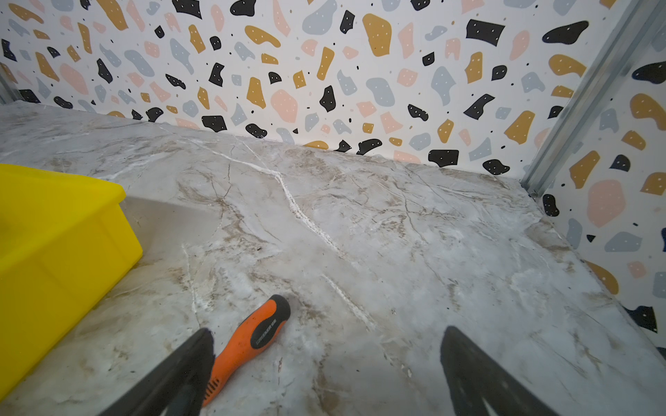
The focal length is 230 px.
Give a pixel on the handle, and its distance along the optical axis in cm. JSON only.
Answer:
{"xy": [253, 341], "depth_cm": 16.7}

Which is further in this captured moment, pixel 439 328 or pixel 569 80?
pixel 569 80

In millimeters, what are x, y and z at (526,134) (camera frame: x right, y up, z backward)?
(353, 120, -416)

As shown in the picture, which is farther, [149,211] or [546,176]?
[546,176]

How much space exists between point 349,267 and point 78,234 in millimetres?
227

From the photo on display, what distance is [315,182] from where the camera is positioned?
36.9cm

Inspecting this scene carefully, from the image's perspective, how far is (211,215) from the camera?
0.296 meters

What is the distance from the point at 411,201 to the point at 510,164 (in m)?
0.256

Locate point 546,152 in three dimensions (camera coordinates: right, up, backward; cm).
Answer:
(38.4, 8.9, -41.1)

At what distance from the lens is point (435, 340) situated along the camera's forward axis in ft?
0.645

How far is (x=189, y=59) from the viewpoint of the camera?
0.459m

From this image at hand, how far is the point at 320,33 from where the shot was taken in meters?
0.398

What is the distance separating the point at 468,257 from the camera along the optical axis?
271 mm

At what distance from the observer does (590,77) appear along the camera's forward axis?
350 mm

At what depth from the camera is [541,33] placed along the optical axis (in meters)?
0.342

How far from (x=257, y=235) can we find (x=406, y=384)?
198 millimetres

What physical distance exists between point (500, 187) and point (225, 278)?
17.18 inches

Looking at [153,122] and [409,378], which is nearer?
[409,378]
